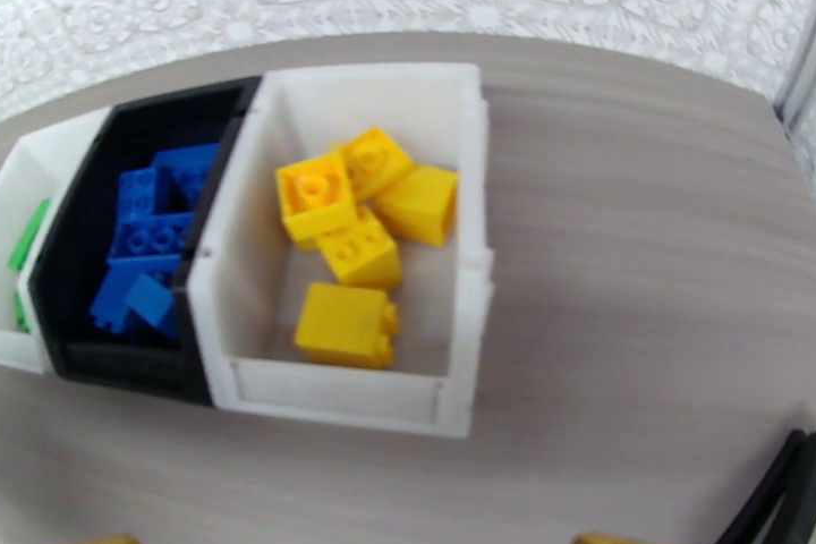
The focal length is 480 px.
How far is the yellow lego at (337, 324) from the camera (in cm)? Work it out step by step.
True span ≈ 4.8 cm
Edge pixels: (299, 320), (395, 332)
Span in pixels = √((395 - 299)² + (332 - 320)²) = 97 px
Depth = focal length × true span / span in pixels = 480 × 4.8 / 97 = 23.8 cm
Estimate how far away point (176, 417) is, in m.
0.256
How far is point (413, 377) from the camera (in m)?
0.195
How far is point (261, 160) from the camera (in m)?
0.226
